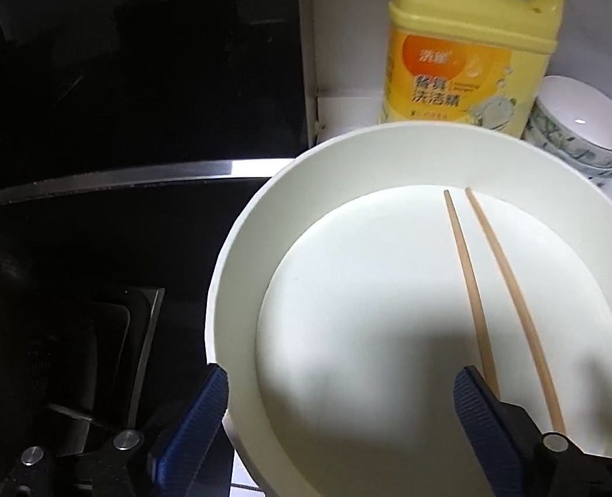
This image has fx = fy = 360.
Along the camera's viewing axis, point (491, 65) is 0.224 metres out.
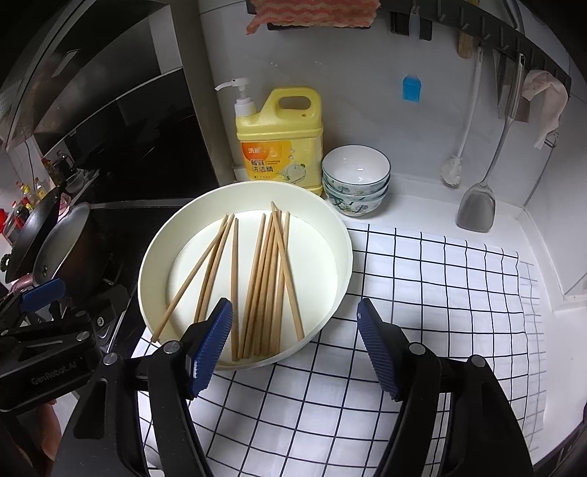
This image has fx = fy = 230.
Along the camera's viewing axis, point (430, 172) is 0.388 metres out.
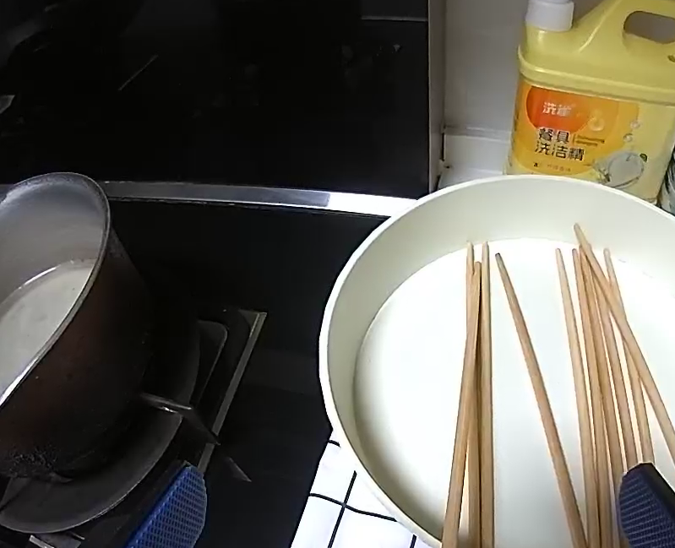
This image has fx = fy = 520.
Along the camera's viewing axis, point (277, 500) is 0.308 metres out.
